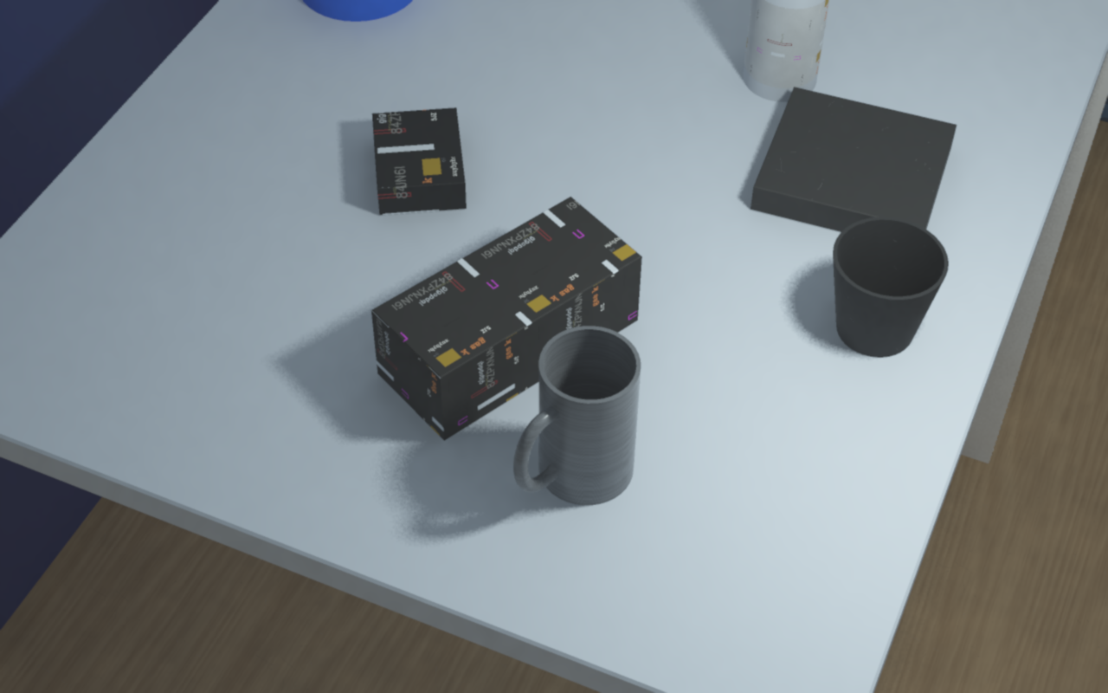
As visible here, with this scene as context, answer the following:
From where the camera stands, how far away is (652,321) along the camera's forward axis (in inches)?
52.41

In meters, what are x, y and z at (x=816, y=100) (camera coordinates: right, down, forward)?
(0.220, -0.205, 1.461)

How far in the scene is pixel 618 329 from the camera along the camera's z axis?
1.320 metres

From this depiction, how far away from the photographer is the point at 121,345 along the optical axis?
131.1 cm

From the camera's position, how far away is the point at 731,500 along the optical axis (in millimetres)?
1221

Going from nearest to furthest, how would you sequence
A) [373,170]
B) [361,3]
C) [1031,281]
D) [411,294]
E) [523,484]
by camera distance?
[523,484], [411,294], [373,170], [361,3], [1031,281]

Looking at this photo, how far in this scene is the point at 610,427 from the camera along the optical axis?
1156 mm

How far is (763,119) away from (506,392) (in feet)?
1.238

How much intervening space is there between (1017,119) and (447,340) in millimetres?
570

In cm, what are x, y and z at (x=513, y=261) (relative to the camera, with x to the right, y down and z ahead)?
(-2.9, -6.2, 127.3)

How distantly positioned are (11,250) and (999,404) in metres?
1.188

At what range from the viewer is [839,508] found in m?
1.217

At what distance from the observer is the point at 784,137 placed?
4.695ft

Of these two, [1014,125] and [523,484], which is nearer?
[523,484]

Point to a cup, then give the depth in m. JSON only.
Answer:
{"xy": [888, 271], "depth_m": 1.324}

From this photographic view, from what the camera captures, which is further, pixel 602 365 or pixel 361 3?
pixel 361 3

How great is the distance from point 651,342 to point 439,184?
0.218 m

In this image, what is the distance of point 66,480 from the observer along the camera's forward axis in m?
1.258
